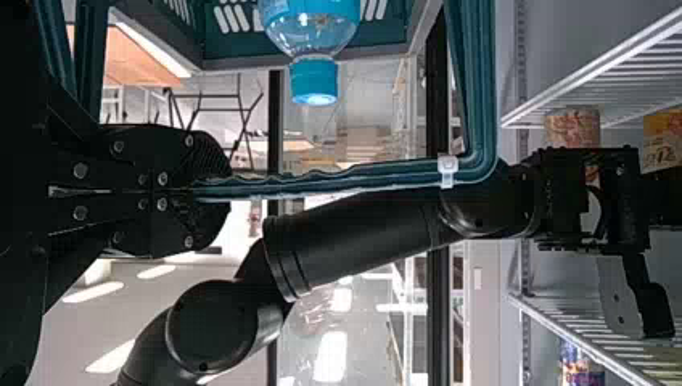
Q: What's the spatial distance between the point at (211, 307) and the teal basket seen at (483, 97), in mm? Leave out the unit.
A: 264
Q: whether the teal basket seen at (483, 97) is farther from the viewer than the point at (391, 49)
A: No
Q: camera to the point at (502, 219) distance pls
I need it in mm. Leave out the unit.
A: 288
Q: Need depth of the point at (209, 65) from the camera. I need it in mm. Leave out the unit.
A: 369
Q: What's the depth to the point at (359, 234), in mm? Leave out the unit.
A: 306
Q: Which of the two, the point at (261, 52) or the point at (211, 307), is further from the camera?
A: point at (261, 52)
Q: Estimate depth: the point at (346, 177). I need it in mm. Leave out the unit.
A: 193
